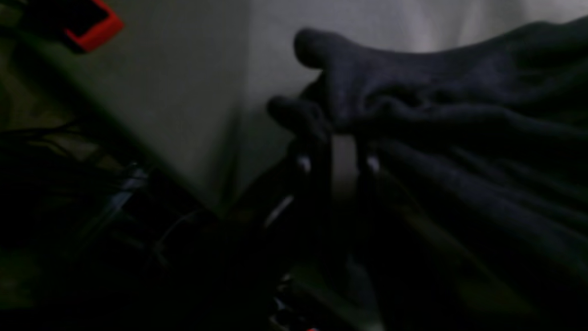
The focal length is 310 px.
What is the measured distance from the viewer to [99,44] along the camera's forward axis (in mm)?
202

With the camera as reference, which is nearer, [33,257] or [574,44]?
[574,44]

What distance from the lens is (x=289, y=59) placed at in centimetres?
19.9

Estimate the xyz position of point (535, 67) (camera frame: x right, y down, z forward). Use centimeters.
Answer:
(14.0, -5.7, 16.5)

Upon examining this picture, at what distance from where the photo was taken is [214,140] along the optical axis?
0.614 ft

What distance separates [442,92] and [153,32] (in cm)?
17.8

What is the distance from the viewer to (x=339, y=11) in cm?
20.7

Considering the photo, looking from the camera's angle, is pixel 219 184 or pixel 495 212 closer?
pixel 495 212

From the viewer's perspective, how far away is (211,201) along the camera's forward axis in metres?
0.18

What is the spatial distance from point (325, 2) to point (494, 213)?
0.17m

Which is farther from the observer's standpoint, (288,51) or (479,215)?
(288,51)

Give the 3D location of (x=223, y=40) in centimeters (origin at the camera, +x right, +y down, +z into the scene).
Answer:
(-4.4, -7.9, 20.3)

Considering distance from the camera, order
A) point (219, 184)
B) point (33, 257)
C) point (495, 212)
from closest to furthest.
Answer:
point (495, 212) < point (219, 184) < point (33, 257)

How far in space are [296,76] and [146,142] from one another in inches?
3.80

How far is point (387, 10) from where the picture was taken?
0.21 m

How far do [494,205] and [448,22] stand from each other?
0.13 metres

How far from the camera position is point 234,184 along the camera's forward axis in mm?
181

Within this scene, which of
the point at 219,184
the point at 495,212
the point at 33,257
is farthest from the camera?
the point at 33,257

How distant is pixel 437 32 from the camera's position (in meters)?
0.20

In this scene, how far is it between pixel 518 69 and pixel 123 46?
0.24 m

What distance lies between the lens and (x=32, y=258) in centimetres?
83.6

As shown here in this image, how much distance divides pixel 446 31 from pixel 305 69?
0.334 feet

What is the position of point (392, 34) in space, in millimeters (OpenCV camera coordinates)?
(66, -88, 203)
